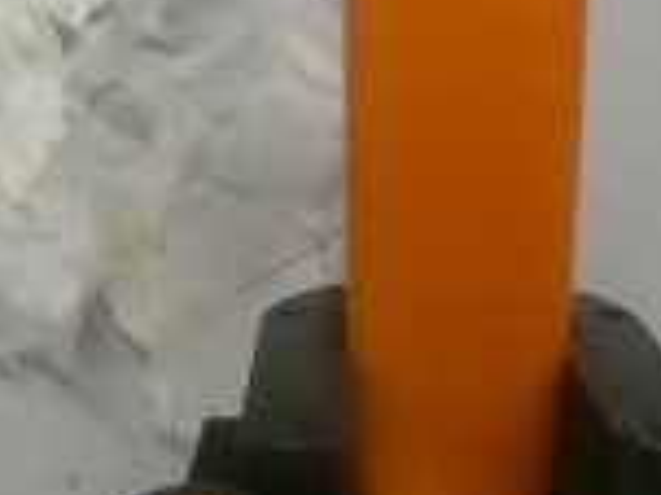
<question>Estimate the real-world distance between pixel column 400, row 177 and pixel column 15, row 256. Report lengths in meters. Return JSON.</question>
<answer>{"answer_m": 0.158}</answer>
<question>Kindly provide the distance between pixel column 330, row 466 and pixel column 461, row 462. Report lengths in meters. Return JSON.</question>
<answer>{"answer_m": 0.018}</answer>
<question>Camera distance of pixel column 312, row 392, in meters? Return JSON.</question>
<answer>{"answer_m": 0.084}</answer>
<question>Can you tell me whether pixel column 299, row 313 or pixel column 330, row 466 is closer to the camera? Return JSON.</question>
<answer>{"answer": "pixel column 330, row 466"}</answer>
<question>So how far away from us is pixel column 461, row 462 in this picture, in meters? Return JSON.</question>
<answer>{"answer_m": 0.088}</answer>
